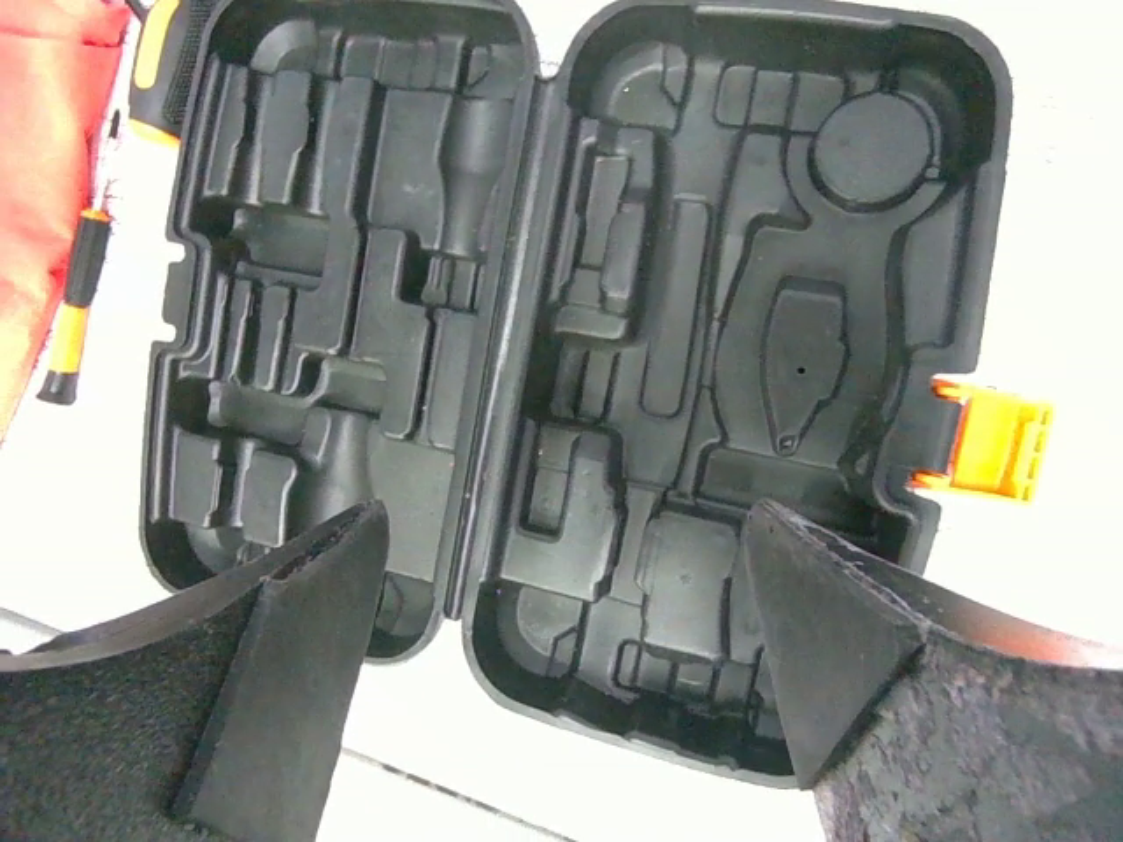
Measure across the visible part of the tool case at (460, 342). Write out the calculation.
Real span ≈ 29.4 cm
Opposite edges: (165, 299), (962, 416)
Apparent span = √((962 − 165)² + (416 − 299)²) = 806 px
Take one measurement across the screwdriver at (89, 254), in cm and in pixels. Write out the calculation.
Real span ≈ 13.4 cm
Opposite edges: (55, 402), (120, 127)
Apparent span = √((120 − 55)² + (402 − 127)²) = 283 px
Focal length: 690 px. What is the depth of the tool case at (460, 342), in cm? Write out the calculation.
Depth = focal length × real span / apparent span = 690 × 29.4 / 806 = 25.2 cm
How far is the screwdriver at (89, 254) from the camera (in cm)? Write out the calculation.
Depth = focal length × real span / apparent span = 690 × 13.4 / 283 = 32.7 cm
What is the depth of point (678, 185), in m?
0.243
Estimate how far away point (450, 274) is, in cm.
27.0
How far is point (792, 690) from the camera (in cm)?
11.5
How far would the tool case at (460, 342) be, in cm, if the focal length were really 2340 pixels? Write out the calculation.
Depth = focal length × real span / apparent span = 2340 × 29.4 / 806 = 85.4 cm
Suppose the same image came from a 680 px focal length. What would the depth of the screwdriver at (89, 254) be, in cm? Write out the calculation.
Depth = focal length × real span / apparent span = 680 × 13.4 / 283 = 32.2 cm
